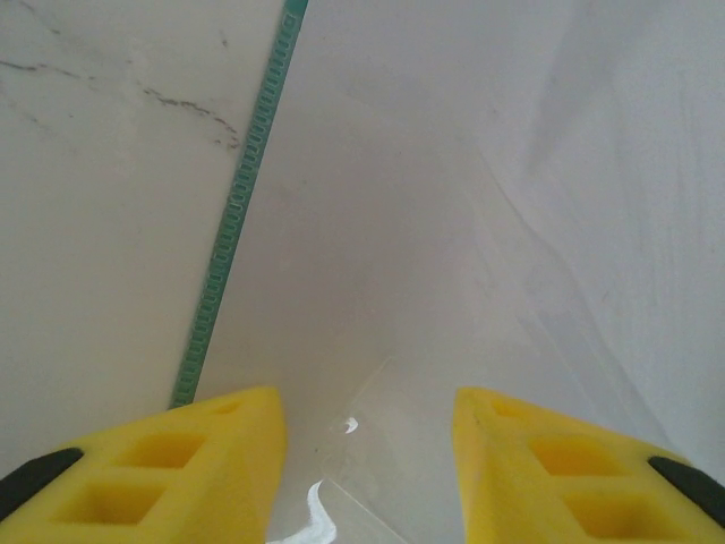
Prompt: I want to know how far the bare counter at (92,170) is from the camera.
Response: Approximately 76mm

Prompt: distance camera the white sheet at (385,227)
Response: Approximately 102mm

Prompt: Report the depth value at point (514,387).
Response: Approximately 124mm

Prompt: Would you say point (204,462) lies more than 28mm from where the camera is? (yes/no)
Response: Yes

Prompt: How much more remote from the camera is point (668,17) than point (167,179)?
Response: Approximately 64mm

